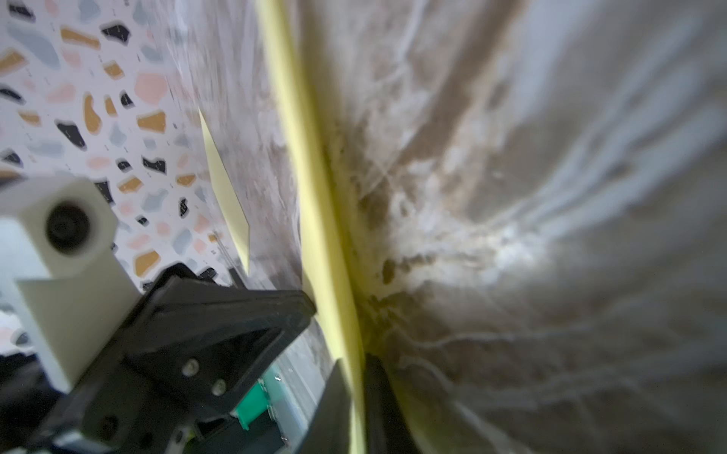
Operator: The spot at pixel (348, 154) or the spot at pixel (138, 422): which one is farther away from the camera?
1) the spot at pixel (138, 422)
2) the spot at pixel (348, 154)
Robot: 1)
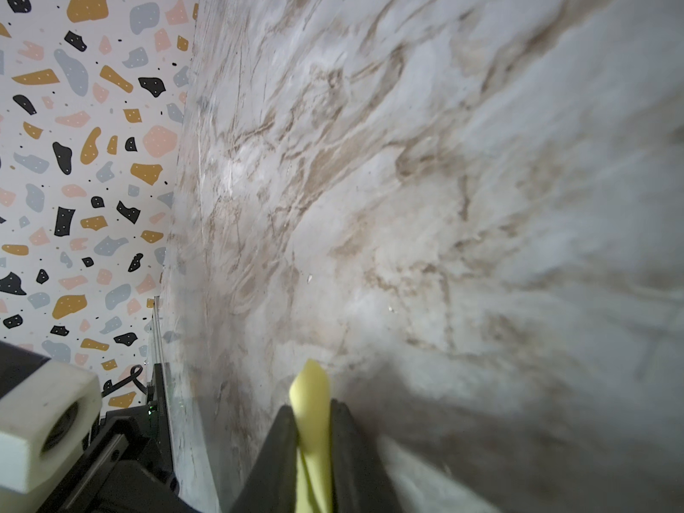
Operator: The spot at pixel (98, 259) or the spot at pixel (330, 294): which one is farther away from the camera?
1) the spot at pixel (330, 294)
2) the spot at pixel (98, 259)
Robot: 2)
